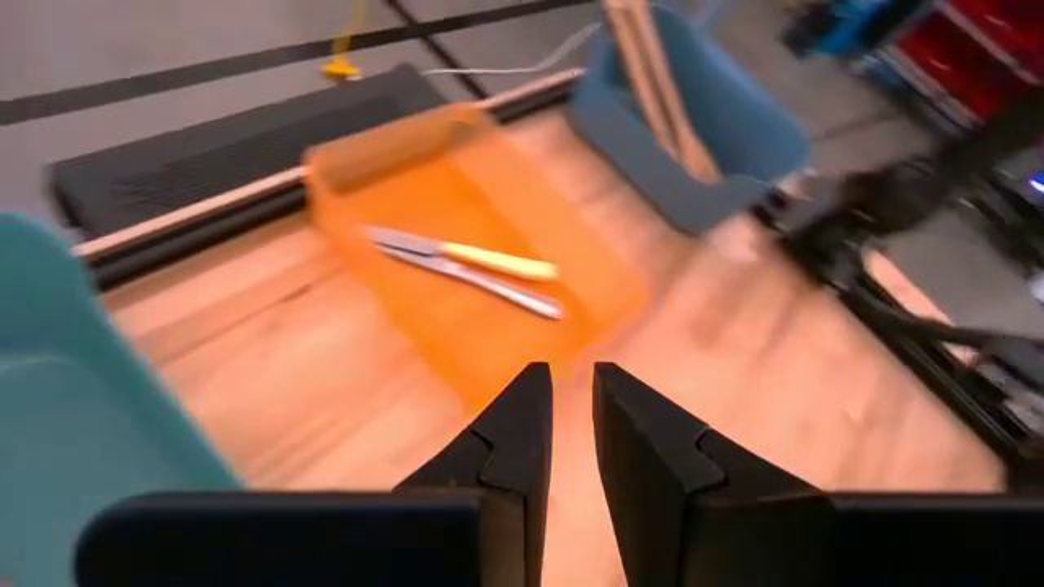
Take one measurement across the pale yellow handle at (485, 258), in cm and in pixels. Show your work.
Real span ≈ 11.0 cm
Edge pixels: (440, 249), (557, 274)
Apparent span = sqrt((557 - 440)^2 + (274 - 249)^2) = 120 px
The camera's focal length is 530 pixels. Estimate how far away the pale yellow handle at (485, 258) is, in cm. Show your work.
Depth = focal length * real span / apparent span = 530 * 11.0 / 120 = 48.6 cm
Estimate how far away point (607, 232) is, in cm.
58.9
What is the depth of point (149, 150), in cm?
60.1
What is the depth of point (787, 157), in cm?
64.3
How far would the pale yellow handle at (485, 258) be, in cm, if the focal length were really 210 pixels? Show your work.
Depth = focal length * real span / apparent span = 210 * 11.0 / 120 = 19.2 cm
